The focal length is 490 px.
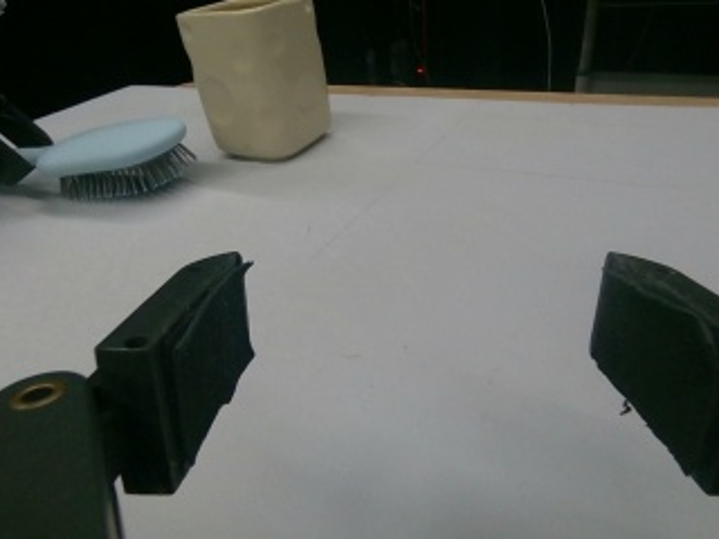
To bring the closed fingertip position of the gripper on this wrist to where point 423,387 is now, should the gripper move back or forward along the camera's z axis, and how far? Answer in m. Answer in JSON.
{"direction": "forward", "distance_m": 0.068}

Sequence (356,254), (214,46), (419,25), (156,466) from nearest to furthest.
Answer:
1. (156,466)
2. (356,254)
3. (214,46)
4. (419,25)

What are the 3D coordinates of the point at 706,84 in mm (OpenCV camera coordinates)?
(1028, -549, 1389)

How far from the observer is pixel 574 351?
0.601 feet

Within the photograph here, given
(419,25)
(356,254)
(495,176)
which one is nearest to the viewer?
(356,254)

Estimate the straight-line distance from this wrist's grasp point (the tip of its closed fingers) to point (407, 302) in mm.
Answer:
110

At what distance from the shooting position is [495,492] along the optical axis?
14.3 centimetres

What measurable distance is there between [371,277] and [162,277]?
0.115m

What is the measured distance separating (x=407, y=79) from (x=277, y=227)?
1.896 meters

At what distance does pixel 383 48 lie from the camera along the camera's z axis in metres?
1.934

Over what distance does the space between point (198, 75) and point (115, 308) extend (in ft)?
0.655

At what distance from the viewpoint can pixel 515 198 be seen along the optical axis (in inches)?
11.33

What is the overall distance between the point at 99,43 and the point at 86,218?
3.711 ft

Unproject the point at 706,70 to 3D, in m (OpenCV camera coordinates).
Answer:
(1.038, -0.595, 1.402)

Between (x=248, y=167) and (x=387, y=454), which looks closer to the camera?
(x=387, y=454)

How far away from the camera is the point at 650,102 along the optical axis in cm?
43.1

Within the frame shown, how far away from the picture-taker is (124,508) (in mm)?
154

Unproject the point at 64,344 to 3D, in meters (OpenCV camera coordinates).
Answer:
(-0.136, 0.035, 0.230)

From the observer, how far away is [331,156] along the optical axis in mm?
383

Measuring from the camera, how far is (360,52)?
1.918m

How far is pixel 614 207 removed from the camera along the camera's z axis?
265 millimetres

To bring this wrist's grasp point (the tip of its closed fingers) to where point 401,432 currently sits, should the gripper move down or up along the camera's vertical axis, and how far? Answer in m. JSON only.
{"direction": "down", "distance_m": 0.049}

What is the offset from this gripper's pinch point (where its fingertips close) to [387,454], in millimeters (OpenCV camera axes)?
(-5, 54, 47)

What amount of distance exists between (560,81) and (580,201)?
4.900ft

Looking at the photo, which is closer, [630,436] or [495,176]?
[630,436]

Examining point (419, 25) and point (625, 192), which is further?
point (419, 25)

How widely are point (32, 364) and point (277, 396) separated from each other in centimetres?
11.9
